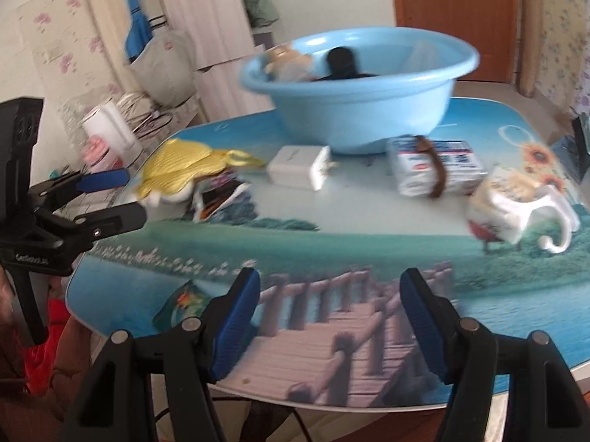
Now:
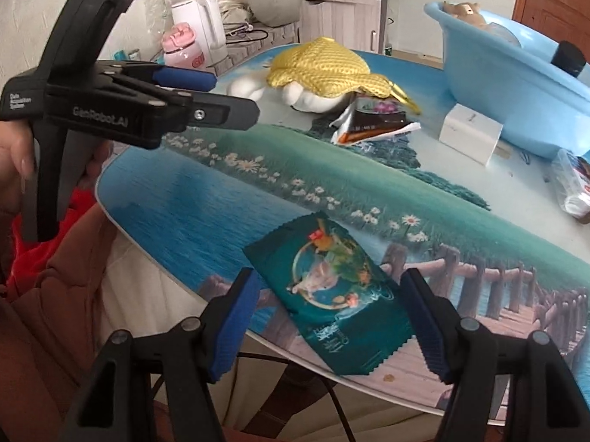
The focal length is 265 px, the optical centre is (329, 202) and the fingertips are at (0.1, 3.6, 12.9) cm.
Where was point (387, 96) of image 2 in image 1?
[220, 171]
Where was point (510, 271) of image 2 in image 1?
[339, 277]
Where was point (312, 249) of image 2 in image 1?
[180, 307]
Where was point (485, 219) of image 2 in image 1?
[312, 240]
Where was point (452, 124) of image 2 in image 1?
[276, 169]
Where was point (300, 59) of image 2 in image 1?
[153, 169]
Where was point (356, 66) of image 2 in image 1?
[190, 158]
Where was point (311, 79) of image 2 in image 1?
[160, 185]
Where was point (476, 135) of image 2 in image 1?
[296, 170]
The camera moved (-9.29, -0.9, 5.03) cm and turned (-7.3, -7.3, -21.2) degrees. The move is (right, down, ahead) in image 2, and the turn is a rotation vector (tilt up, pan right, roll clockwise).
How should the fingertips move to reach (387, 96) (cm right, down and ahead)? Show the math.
In image 1: (220, 171)
Lens distortion: too large to triangulate
Depth by eye ≈ 18.4 cm
Right of the camera ≈ 4.3 cm
Down from the camera ≈ -7.9 cm
From the fingertips = (right, down, depth) - fingertips = (4.3, -7.9, 18.4) - (0.1, 3.6, 12.9) = (4.2, -11.5, 5.5) cm
Would the fingertips close on that exact spot? no
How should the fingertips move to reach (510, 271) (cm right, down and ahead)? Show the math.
In image 1: (339, 277)
Lens distortion: too large to triangulate
Depth by eye ≈ 12.5 cm
Right of the camera ≈ 10.6 cm
Down from the camera ≈ 4.0 cm
From the fingertips = (right, down, depth) - fingertips = (10.6, 4.0, 12.5) - (0.1, 3.6, 12.9) = (10.5, 0.4, -0.4) cm
Would the fingertips close on that exact spot? no
